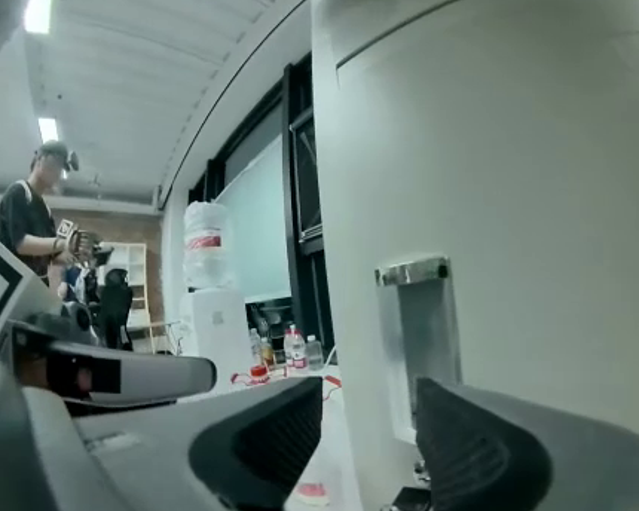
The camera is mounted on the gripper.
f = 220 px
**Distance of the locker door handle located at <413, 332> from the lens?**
approx. 4.3 inches

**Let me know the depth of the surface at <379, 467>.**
approx. 4.7 inches

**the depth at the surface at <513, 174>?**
approx. 3.0 inches

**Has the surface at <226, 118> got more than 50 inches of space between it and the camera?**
yes

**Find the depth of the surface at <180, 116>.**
approx. 93.1 inches

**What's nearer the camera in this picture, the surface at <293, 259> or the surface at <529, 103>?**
the surface at <529, 103>

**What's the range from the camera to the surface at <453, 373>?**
approx. 3.6 inches

